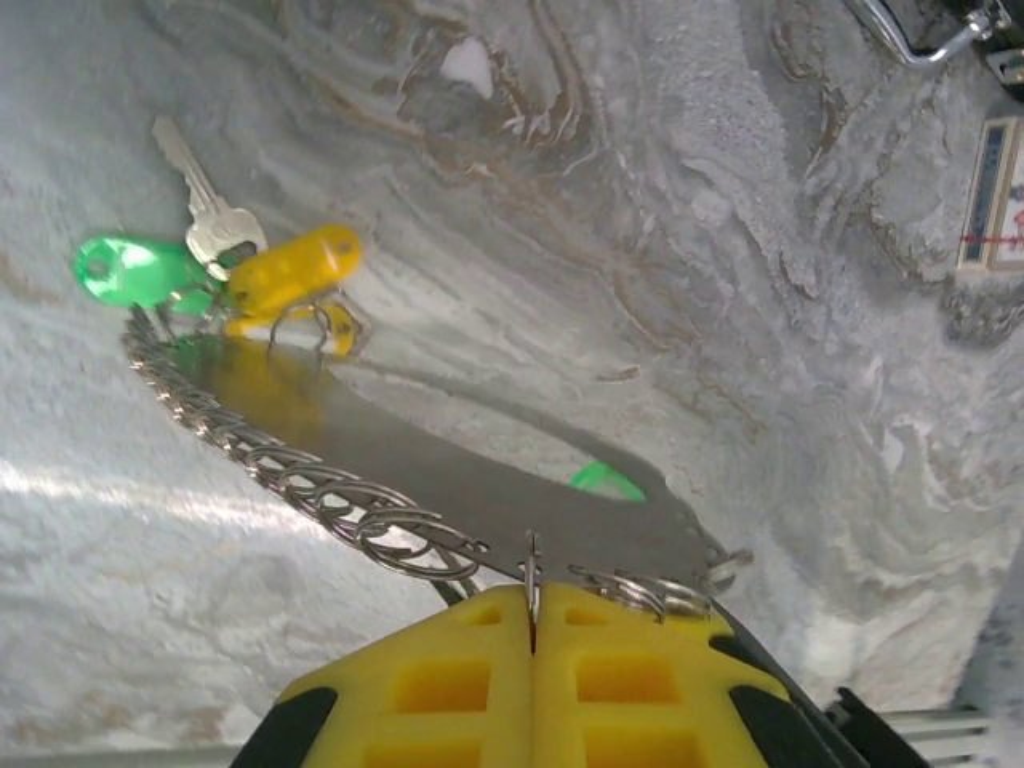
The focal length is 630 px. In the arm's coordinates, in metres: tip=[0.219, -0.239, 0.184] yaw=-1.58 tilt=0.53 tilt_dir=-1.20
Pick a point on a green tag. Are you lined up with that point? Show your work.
Green tag: pixel (128, 269)
Spot straight below the gripper: (318, 379)
Gap right in the picture ≈ -0.056 m
Gap up in the picture ≈ 0.043 m
Picture right, in the arm's axes = (cos(yaw), sin(yaw)) = (cos(-1.58), sin(-1.58)) = (-0.009, -1.000)
Picture up, in the arm's axes = (-sin(yaw), cos(yaw)) = (1.000, -0.009)
Move = gap right × picture right + gap up × picture up = -0.056 × (-0.009, -1.000) + 0.043 × (1.000, -0.009) = (0.044, 0.056) m
New position = tip + move = (0.219, -0.239) + (0.044, 0.056) = (0.263, -0.183) m
Length of the move = √(0.044² + 0.056²) = 0.071 m
Lined up (within 0.02 m)? 0.071 ≥ 0.02, so no
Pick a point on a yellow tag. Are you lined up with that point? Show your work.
Yellow tag: pixel (296, 269)
Spot straight below the gripper: (318, 379)
Gap right in the picture ≈ -0.004 m
Gap up in the picture ≈ 0.041 m
Picture right, in the arm's axes = (cos(yaw), sin(yaw)) = (cos(-1.58), sin(-1.58)) = (-0.009, -1.000)
Picture up, in the arm's axes = (-sin(yaw), cos(yaw)) = (1.000, -0.009)
Move = gap right × picture right + gap up × picture up = -0.004 × (-0.009, -1.000) + 0.041 × (1.000, -0.009) = (0.041, 0.004) m
New position = tip + move = (0.219, -0.239) + (0.041, 0.004) = (0.260, -0.235) m
Length of the move = √(0.041² + 0.004²) = 0.041 m
Lined up (within 0.02 m)? 0.041 ≥ 0.02, so no
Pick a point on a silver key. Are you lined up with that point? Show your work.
Silver key: pixel (200, 192)
Spot straight below the gripper: (318, 379)
Gap right in the picture ≈ -0.032 m
Gap up in the picture ≈ 0.068 m
Picture right, in the arm's axes = (cos(yaw), sin(yaw)) = (cos(-1.58), sin(-1.58)) = (-0.009, -1.000)
Picture up, in the arm's axes = (-sin(yaw), cos(yaw)) = (1.000, -0.009)
Move = gap right × picture right + gap up × picture up = -0.032 × (-0.009, -1.000) + 0.068 × (1.000, -0.009) = (0.068, 0.031) m
New position = tip + move = (0.219, -0.239) + (0.068, 0.031) = (0.287, -0.208) m
Length of the move = √(0.068² + 0.031²) = 0.075 m
Lined up (within 0.02 m)? 0.075 ≥ 0.02, so no
